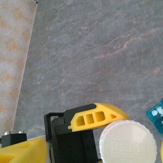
### Would lining up on the ribbed cap @ [127, 149] mean heading right? (yes/no)
yes

### From the camera, how far is the ribbed cap @ [127, 149]? Reply in plain English.
The camera depth at the ribbed cap @ [127, 149] is 10.4 centimeters.

